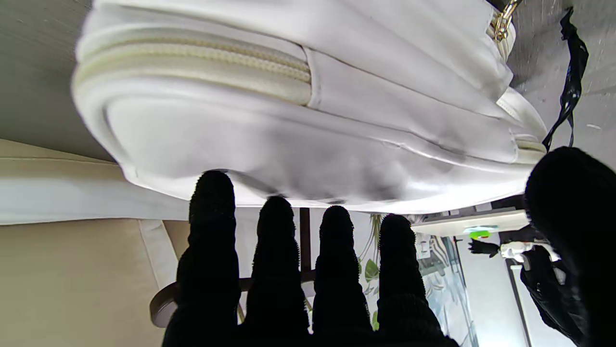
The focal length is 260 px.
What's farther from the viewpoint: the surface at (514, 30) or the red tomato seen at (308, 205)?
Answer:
The camera can't see the red tomato from here.
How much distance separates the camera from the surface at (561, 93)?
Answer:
25 centimetres
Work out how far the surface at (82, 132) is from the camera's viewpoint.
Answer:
29 centimetres
